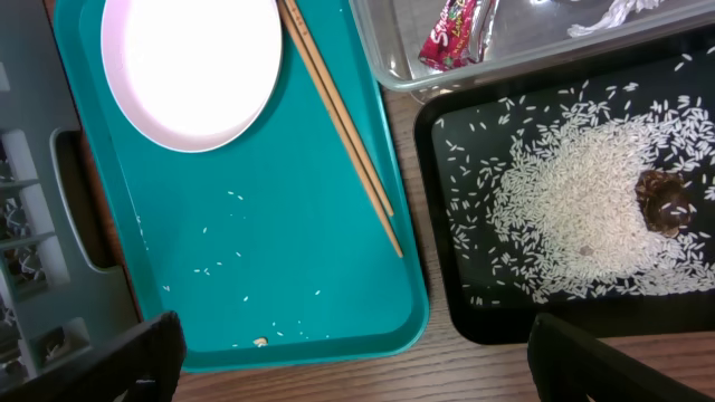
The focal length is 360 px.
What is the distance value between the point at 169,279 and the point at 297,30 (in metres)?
0.285

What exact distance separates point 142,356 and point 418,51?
265 millimetres

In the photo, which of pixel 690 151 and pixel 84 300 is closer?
pixel 690 151

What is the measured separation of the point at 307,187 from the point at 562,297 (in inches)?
8.91

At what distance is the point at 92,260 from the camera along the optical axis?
37.9 cm

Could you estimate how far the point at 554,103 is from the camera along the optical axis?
262mm

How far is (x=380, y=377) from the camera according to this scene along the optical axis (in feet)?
1.107

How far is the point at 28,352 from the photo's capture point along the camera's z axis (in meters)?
0.315

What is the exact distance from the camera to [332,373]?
1.153 feet

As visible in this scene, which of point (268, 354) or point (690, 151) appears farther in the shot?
point (268, 354)

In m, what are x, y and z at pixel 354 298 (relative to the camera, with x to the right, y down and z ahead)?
(0.000, 0.090, 0.330)

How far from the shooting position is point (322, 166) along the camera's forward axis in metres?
0.318

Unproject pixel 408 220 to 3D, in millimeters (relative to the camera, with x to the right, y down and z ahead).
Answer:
(44, 17, 293)

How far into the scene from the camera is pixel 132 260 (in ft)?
1.244

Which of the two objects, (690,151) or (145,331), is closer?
(145,331)

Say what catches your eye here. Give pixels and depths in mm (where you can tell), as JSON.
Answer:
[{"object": "black tray", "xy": [440, 223], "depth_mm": 298}, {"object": "clear tub", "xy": [390, 56]}, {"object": "red wrapper", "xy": [454, 32], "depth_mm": 261}, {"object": "teal tray", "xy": [289, 257], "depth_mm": 341}]

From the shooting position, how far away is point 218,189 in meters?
0.351

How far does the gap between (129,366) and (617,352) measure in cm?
9.7
